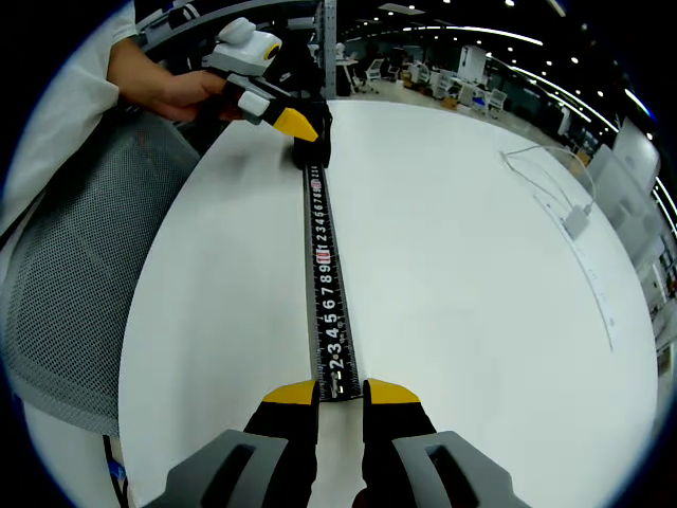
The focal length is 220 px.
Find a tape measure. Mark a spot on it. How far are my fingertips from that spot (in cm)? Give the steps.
Where the fingertips would meet: at (347, 371), depth ≈ 12.5 cm
Tape measure: at (334, 365), depth ≈ 12.3 cm
Forward = object depth - fingertip depth = 12.3 - 12.5 = -0.2 cm
Right of the fingertips ≈ -0.8 cm
Down from the fingertips ≈ -0.5 cm
Distance = √(forward² + right² + down²) = √((-0.2)² + (-0.8)² + (-0.5)²) = 1.0 cm
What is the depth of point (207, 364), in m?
0.13
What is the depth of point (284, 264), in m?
0.18
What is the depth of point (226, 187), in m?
0.23
